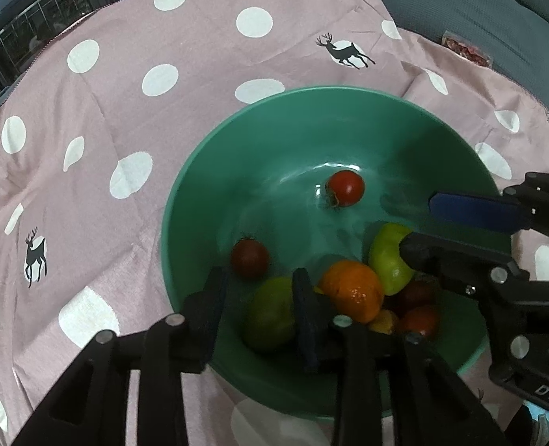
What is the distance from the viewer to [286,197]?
200 mm

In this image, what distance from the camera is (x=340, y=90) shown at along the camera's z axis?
0.16 m

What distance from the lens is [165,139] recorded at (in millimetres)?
269

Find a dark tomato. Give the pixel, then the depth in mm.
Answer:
(249, 259), 164 mm

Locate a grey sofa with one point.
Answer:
[497,8]

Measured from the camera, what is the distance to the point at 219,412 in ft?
0.40

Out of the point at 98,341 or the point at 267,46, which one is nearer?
the point at 98,341

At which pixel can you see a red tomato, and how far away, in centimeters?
(345, 188), 18.2 centimeters

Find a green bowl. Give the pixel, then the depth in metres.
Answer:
(222,142), 0.154 metres

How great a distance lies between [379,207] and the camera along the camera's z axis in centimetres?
19.1

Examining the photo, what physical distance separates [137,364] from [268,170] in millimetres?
166

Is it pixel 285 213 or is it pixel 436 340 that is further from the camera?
pixel 285 213

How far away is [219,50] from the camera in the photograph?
0.34 meters

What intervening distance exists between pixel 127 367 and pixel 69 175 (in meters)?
0.37

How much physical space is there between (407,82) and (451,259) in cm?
36.9

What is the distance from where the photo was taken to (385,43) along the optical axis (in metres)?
0.34

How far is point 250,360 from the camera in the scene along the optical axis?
0.364 ft

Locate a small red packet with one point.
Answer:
(466, 49)

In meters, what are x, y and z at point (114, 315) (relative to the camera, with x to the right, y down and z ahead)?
(-0.133, 0.080, 0.161)

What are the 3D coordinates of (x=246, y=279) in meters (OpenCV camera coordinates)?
(-0.020, 0.041, 0.168)

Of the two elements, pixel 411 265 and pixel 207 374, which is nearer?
pixel 411 265

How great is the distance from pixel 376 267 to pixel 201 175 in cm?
12.8
